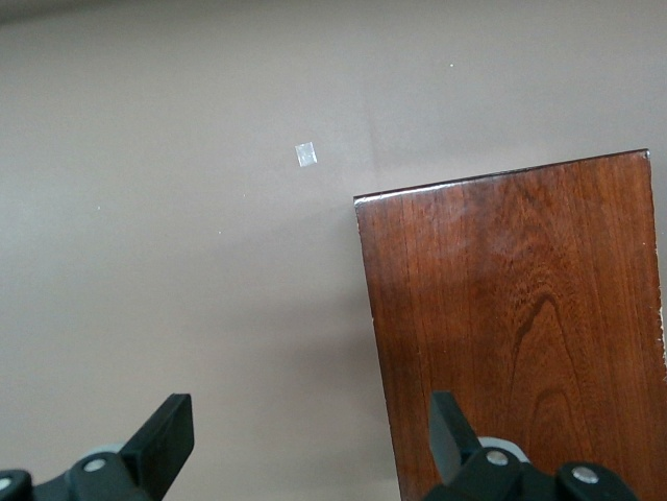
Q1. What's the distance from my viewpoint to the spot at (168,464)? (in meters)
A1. 0.131 m

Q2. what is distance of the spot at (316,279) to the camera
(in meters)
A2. 0.580 m

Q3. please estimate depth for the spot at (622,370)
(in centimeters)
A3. 36.1 cm

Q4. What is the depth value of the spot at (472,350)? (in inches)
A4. 14.4 in

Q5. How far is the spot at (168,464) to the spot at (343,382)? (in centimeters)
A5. 48.3 cm

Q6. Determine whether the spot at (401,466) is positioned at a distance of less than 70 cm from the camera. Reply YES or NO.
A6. YES

